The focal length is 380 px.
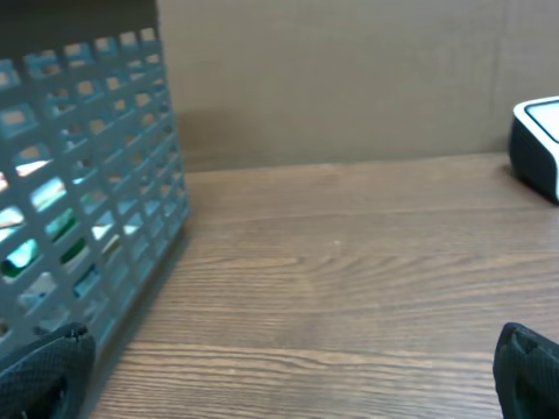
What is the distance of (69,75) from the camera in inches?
9.60

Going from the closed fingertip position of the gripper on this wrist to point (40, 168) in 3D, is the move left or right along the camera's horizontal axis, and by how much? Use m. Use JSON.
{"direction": "left", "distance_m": 0.140}

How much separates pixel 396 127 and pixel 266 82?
217 mm

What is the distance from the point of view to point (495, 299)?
0.318 m

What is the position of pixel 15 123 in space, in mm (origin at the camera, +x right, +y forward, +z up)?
(-141, 204, 46)

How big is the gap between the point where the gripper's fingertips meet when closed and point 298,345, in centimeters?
22.9

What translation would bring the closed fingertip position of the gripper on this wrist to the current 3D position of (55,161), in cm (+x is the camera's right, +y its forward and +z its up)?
(-13.7, 13.6, 6.3)

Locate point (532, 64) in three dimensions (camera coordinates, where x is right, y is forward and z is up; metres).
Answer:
(0.346, 0.504, 0.198)

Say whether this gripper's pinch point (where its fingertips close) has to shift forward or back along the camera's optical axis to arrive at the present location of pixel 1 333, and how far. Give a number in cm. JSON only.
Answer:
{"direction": "forward", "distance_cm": 10.9}

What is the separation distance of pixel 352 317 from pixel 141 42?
1.001ft

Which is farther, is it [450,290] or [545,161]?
[545,161]

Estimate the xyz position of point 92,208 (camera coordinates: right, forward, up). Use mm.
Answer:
(-132, 269, 0)

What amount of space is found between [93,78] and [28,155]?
0.278ft

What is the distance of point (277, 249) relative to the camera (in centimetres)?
43.4

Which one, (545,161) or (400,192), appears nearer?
(545,161)

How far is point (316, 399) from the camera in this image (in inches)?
10.47

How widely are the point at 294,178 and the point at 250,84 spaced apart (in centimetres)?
16.7

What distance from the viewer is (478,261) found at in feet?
1.194

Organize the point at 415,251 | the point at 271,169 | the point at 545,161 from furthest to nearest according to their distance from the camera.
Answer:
the point at 271,169 > the point at 545,161 > the point at 415,251

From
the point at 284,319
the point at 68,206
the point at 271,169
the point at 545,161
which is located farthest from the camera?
the point at 271,169

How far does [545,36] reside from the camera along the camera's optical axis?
0.485m

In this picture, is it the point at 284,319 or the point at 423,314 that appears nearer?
the point at 423,314

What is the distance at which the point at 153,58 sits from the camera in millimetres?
355

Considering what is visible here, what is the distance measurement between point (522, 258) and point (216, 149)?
0.498 meters

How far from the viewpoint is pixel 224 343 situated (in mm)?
324

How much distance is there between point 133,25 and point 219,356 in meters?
0.288

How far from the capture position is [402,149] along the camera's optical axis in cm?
60.3
